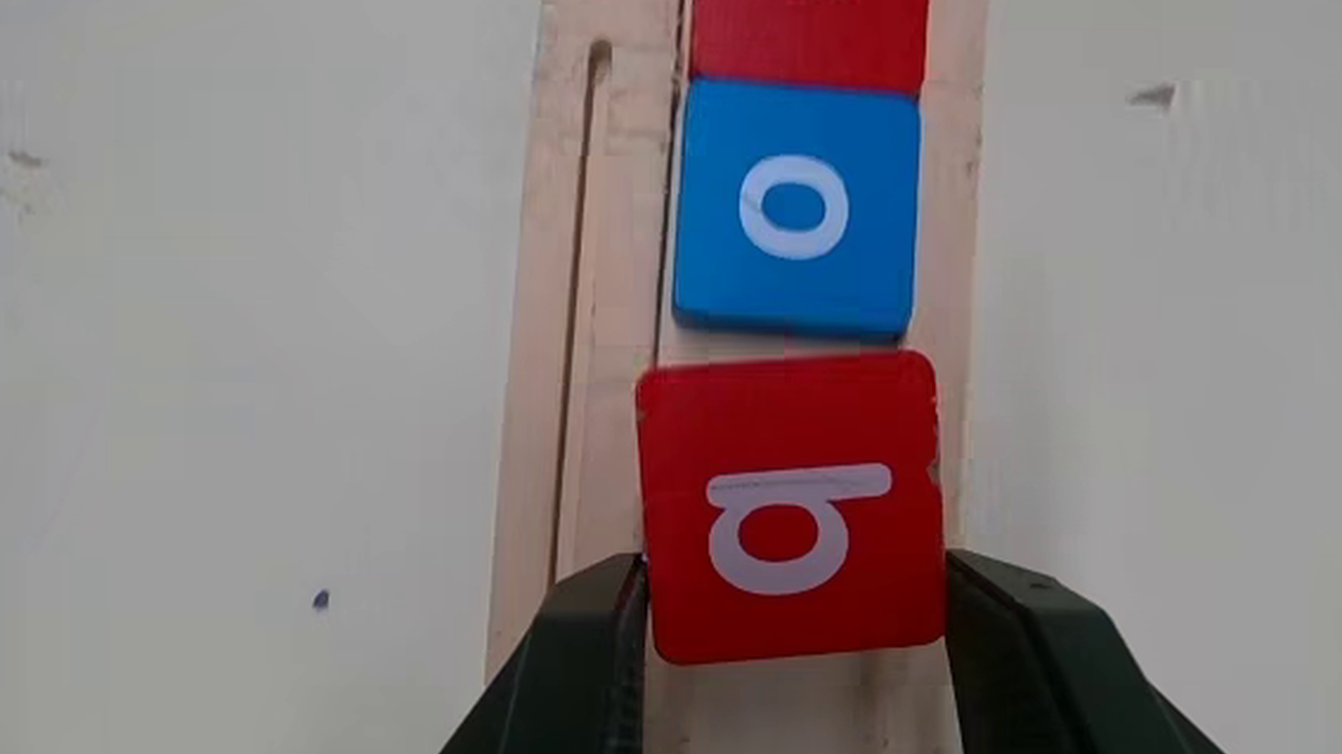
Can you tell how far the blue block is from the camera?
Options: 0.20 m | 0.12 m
0.12 m
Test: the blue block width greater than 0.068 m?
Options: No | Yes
No
